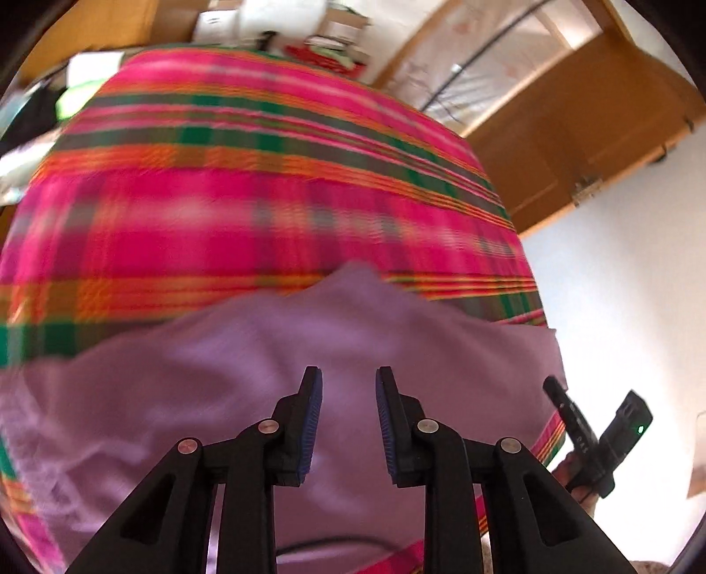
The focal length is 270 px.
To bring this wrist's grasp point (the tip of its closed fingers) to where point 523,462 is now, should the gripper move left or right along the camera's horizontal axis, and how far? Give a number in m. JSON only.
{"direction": "right", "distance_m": 0.050}

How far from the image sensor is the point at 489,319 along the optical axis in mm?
317

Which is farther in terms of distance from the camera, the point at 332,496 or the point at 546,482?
the point at 332,496

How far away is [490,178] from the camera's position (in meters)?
1.286

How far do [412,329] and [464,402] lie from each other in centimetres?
9.6

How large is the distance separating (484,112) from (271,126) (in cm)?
188.9

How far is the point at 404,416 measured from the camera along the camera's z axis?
0.280 ft

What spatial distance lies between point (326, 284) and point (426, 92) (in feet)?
5.892

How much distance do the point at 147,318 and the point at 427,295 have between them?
0.247m

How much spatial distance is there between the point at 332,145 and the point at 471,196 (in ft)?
0.923

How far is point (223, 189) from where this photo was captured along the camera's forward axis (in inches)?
7.62

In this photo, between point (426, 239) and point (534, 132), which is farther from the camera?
point (534, 132)

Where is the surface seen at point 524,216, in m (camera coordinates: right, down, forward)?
(0.799, -0.401, 1.029)

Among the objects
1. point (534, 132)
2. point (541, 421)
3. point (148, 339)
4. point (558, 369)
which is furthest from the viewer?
point (534, 132)

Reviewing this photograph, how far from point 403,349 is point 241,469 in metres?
0.169

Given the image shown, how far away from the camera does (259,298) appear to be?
0.540ft

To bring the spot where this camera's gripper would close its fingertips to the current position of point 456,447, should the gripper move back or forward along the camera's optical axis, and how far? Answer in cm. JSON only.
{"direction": "back", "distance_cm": 6.3}

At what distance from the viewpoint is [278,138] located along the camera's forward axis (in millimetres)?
243

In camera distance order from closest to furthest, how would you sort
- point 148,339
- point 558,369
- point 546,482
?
1. point 546,482
2. point 148,339
3. point 558,369

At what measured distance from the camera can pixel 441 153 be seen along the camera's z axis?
0.442 m

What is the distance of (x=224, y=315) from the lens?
5.82 inches

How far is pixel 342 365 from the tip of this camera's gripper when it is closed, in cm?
5.0

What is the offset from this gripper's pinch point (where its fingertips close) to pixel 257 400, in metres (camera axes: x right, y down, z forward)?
(-0.055, 0.022, 0.014)

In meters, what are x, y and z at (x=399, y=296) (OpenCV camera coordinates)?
(0.039, -0.006, 0.222)

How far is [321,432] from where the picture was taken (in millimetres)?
159

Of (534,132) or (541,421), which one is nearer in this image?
(541,421)

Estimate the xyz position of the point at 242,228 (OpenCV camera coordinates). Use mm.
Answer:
(-85, -58, 192)
